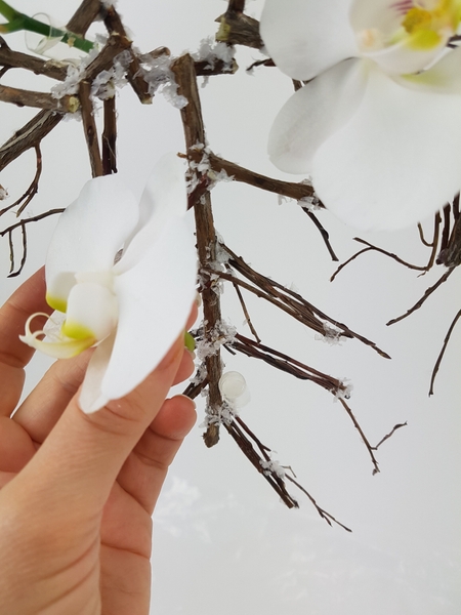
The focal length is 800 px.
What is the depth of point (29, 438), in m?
0.383
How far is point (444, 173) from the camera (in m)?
0.213
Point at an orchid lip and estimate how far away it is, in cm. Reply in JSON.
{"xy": [54, 346], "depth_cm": 23.6}
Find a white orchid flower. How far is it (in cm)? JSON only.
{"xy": [121, 284], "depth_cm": 24.0}
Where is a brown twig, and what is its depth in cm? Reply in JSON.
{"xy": [202, 236], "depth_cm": 29.0}
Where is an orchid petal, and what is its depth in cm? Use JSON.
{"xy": [151, 309], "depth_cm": 21.6}
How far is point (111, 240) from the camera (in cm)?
25.3
